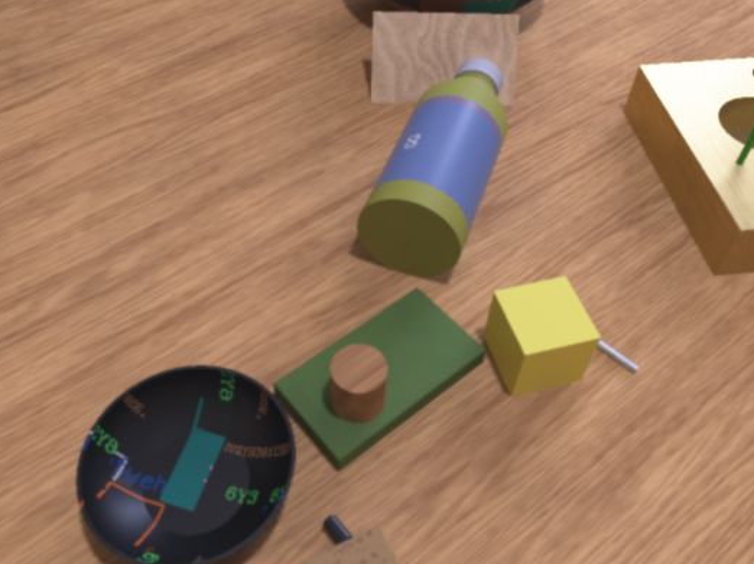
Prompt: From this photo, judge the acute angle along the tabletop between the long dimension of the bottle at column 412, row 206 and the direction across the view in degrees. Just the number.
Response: 70

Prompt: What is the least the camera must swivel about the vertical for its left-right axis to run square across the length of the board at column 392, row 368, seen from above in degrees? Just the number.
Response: 47

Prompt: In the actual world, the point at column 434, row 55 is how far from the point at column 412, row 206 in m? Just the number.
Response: 0.174

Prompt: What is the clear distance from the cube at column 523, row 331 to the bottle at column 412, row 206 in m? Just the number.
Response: 0.033

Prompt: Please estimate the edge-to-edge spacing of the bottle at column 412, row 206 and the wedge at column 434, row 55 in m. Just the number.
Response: 0.015

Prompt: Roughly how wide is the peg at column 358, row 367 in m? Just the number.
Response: 0.025

